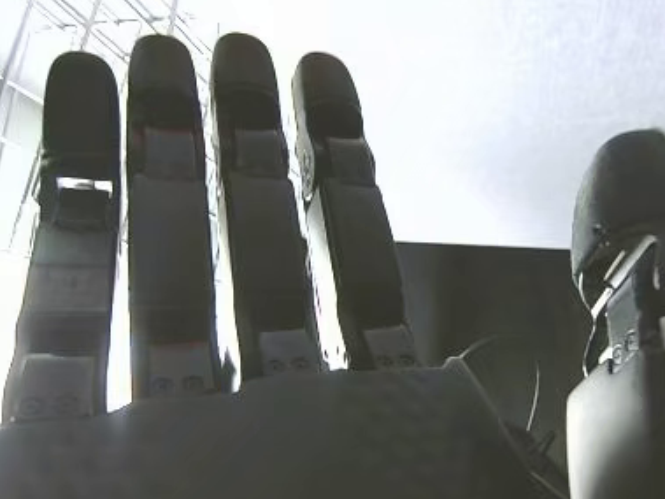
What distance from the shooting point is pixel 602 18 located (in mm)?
263

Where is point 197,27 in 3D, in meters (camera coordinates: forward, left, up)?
(0.329, 0.074, 0.123)

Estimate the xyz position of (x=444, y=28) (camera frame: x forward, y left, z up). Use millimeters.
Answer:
(293, -58, 113)

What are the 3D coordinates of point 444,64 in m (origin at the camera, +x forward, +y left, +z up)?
(0.320, -0.063, 0.104)

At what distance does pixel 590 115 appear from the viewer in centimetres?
34.1

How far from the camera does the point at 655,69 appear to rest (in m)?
0.288

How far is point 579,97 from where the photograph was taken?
0.325 metres

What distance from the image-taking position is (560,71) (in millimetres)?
307

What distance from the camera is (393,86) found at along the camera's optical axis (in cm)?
35.0

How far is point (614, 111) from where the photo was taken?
0.332 metres

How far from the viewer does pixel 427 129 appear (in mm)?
391

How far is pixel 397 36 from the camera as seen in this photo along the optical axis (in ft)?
1.003
